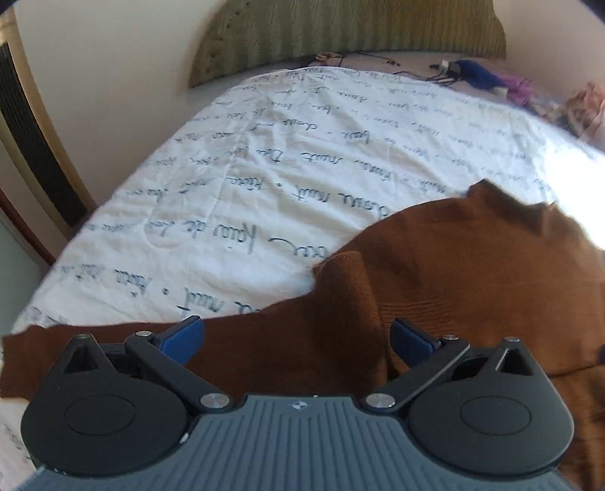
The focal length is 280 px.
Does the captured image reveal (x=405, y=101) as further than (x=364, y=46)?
No

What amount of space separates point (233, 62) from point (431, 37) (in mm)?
957

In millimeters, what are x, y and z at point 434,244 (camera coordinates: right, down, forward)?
(124, -7, 237)

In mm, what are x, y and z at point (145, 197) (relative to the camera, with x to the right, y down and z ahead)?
(-185, -67, 303)

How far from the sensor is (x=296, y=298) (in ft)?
0.670

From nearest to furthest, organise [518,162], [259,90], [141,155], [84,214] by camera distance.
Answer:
[518,162]
[259,90]
[84,214]
[141,155]

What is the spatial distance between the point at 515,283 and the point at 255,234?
25.3cm

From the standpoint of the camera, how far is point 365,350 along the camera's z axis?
6.46 inches

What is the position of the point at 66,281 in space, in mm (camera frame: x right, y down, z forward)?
(-237, 30, 216)

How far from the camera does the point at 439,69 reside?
2.457 ft

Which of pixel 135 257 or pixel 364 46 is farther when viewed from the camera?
pixel 364 46

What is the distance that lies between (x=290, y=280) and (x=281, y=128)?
22.4 cm

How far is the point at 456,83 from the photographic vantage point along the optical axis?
697 millimetres

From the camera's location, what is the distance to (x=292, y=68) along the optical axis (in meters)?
0.803

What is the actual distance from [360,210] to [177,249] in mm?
171

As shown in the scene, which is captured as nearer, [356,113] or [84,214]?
[356,113]

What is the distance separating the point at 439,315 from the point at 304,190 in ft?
0.559

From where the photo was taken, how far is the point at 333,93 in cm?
40.6

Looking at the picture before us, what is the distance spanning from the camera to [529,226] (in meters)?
0.246

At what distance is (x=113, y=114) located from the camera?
2.048ft

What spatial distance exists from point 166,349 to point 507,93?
45.89 inches

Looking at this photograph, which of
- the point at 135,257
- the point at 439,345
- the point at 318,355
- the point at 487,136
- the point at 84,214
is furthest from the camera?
the point at 84,214

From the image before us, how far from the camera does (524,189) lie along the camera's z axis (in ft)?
0.992
